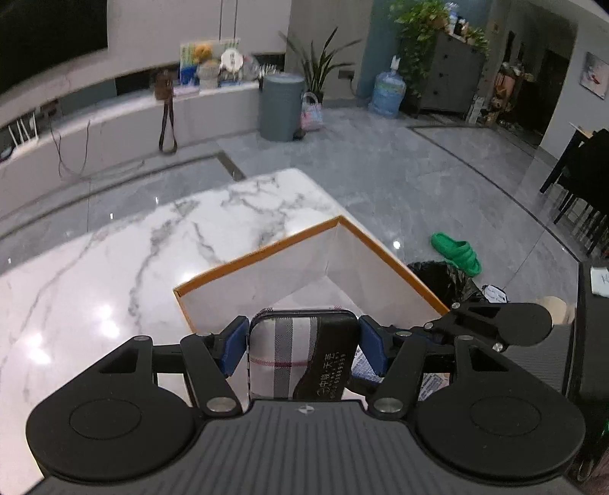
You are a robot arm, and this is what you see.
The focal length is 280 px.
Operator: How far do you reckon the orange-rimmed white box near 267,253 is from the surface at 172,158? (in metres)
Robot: 1.40
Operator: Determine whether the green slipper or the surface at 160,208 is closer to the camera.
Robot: surface at 160,208
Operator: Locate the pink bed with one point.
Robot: not in view
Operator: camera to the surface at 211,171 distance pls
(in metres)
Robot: 1.33
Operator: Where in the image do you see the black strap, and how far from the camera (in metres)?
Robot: 164,127, 1.34 m
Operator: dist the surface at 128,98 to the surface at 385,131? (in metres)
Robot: 1.81
